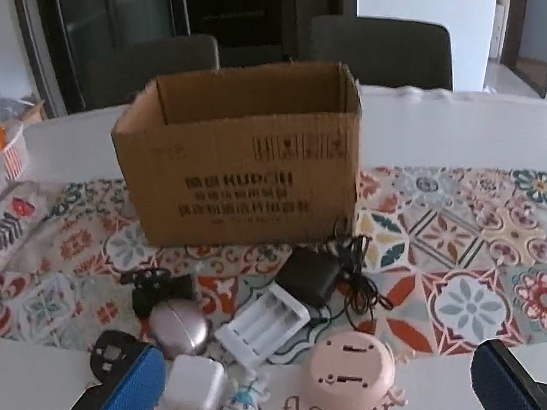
comparing the open cardboard box at pixel (244,177) and the pink round gadget, the one that's actually smaller is the pink round gadget.
Left/right direction to push the pink round gadget to the open cardboard box at pixel (244,177): left.
If the robot picked up the white battery charger, it would carry it to the pink round gadget by moving it to the right in the frame.
Horizontally in the image, the white adapter is, relative to the pink round gadget, to the left.
The horizontal direction the pink round gadget must move in the image to reach the silver mouse is left.
Sliding the open cardboard box at pixel (244,177) over to the pink round gadget would move it in the image in this vertical direction: down.
